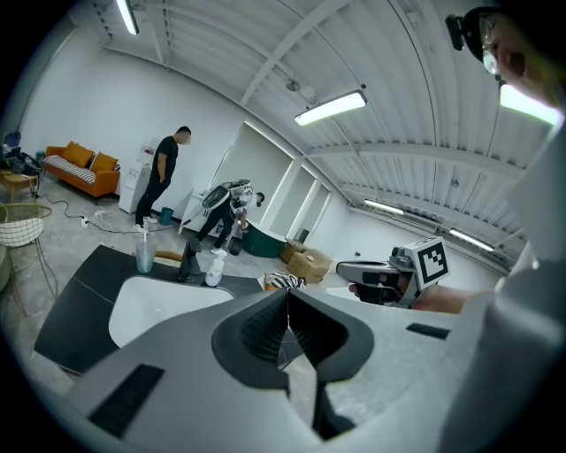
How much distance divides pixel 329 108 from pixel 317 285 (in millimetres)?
3525

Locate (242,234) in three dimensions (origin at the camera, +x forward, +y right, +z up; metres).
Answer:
(3.123, -1.028, -0.259)

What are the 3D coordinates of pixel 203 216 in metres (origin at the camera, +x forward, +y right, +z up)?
(2.276, -1.532, 0.148)

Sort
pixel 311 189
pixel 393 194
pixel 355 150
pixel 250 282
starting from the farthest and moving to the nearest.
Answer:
pixel 311 189
pixel 393 194
pixel 355 150
pixel 250 282

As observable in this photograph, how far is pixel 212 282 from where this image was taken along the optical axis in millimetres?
545

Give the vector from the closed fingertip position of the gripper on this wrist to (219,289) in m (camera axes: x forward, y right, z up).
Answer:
(0.443, -0.316, -0.256)

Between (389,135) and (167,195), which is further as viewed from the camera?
(167,195)

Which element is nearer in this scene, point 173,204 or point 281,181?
point 173,204

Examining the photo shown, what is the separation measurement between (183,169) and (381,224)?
6197 mm

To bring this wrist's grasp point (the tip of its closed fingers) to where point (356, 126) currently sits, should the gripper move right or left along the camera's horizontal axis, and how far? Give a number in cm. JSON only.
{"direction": "right", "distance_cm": 118.6}

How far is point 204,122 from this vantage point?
213.9cm

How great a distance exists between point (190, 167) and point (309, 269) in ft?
11.112

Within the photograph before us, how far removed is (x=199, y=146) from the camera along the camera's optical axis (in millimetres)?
2273

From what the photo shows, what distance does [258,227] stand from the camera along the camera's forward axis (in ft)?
10.285

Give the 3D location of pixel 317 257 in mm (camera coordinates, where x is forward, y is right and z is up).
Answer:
(3357, 846, -856)

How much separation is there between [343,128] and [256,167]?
6.991 feet

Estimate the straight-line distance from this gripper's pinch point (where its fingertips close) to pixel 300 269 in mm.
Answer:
3073

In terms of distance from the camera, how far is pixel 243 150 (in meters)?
2.839

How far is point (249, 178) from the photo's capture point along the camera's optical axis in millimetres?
3154

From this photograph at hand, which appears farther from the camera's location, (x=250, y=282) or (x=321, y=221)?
(x=321, y=221)

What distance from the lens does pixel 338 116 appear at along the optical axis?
177.7cm

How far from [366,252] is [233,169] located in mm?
5155

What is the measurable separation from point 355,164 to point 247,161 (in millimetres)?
2655

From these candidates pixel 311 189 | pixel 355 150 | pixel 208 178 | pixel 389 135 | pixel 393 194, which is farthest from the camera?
pixel 311 189

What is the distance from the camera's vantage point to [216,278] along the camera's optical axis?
545 millimetres

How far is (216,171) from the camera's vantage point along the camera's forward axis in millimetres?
2669

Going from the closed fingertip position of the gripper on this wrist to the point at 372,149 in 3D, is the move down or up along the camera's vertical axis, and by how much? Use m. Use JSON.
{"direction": "up", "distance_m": 1.365}
